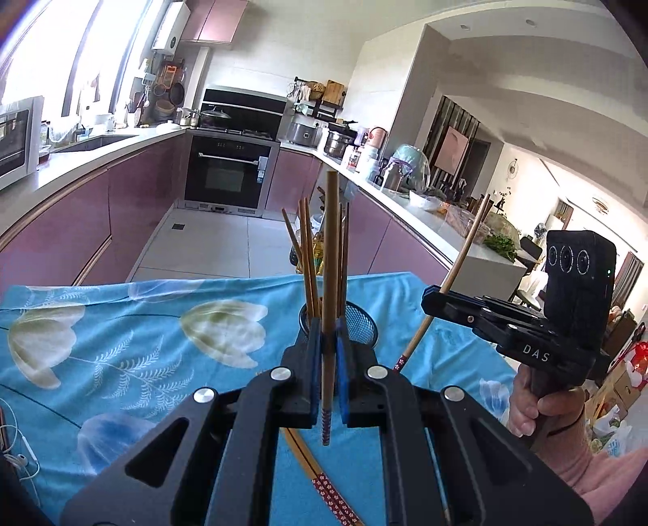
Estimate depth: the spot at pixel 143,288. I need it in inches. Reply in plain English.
The camera is 11.8 inches from the spot at pixel 143,288.
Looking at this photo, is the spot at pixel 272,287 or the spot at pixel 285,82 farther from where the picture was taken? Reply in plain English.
The spot at pixel 285,82 is further away.
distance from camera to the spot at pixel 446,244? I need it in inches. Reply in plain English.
Maybe 29.4 inches.
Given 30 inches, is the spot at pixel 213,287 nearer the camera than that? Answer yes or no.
yes
